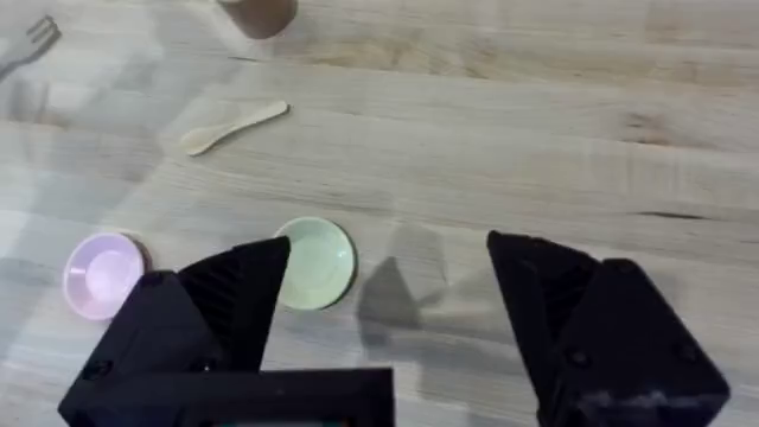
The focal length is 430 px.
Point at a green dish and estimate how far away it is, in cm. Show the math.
Pixel: (316, 263)
Edges: (313, 217), (320, 309)
Size in the image = √((320 - 313)² + (309 - 217)²) = 92 px
Physical size ≈ 7.9 cm
Depth = focal length × physical size / size in the image = 430 × 7.9 / 92 = 36.9 cm
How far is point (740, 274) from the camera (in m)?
0.33
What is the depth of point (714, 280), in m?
0.34
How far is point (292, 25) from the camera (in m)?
0.43
